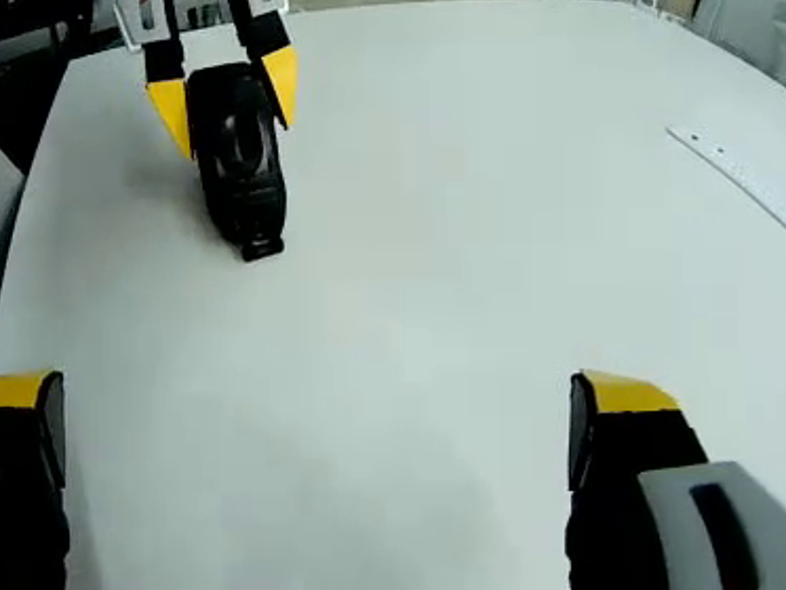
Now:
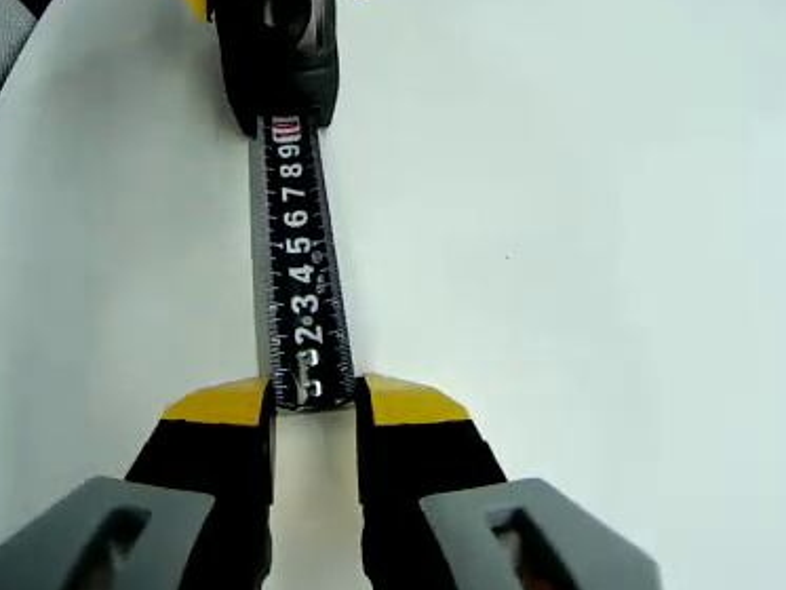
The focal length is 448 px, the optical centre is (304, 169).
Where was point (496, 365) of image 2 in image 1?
[442, 344]
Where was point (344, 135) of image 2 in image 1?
[300, 231]
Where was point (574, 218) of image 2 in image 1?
[471, 246]
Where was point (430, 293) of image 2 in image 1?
[383, 312]
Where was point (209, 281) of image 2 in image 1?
[229, 336]
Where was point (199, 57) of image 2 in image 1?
[180, 189]
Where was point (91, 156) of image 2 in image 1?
[111, 272]
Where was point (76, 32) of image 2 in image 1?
[65, 183]
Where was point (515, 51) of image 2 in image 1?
[407, 150]
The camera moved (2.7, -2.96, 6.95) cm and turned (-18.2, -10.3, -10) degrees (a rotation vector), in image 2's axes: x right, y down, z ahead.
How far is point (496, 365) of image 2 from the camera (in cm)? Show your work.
In image 1: (442, 344)
Lens distortion: too large to triangulate
Depth: about 12.4 cm
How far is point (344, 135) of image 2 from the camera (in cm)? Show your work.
In image 1: (300, 231)
Lens distortion: small
Without the rotation = (300, 231) rotated by (18.2, 10.3, 10) degrees = (383, 93)
Parallax in y = 93 - 135 = -42 px
Pixels from centre = 93 - 169 = -76 px
Depth = (focal length * move down - pixels from centre * move ahead) / parallax = (448 * (-2.96) - (-76) * 6.95) / (-42) = (-1326.08 - (-528.2)) / (-42) = -797.88 / (-42) = 19.0 cm
